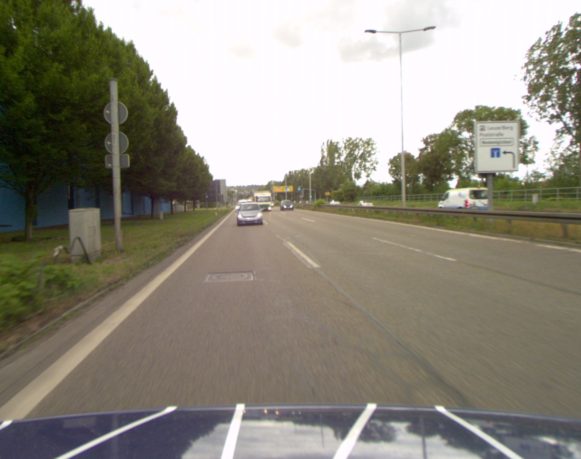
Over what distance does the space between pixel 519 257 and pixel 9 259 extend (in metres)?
14.9

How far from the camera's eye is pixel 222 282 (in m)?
8.50

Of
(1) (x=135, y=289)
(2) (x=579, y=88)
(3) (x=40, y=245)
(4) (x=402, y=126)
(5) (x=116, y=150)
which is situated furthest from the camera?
(2) (x=579, y=88)

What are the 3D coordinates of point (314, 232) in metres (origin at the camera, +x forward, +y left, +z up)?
(20.51, -1.02, -0.11)

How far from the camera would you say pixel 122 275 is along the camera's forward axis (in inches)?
347

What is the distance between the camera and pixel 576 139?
132 feet

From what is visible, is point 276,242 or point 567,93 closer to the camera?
point 276,242

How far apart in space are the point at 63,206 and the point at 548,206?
4125 centimetres

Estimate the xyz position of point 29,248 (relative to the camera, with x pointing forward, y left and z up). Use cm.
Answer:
(1396, 1026, -77)

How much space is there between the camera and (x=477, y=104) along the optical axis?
184 feet

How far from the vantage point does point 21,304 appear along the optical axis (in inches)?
194

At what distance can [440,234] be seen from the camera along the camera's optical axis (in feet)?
56.4

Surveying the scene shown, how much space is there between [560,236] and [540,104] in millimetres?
34817

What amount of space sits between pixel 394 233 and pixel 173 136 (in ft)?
56.5

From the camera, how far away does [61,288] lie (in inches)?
240

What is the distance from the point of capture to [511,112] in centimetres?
5227

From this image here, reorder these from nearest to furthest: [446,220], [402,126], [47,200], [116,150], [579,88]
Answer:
[116,150] < [446,220] < [402,126] < [47,200] < [579,88]

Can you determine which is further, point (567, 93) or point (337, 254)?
point (567, 93)

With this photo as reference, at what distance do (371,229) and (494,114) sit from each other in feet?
141

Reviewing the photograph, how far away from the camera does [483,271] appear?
9274mm

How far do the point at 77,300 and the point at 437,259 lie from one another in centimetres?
893

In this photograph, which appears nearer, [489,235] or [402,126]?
[489,235]

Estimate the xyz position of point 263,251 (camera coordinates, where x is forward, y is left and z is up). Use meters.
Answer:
(13.57, 1.05, -0.76)
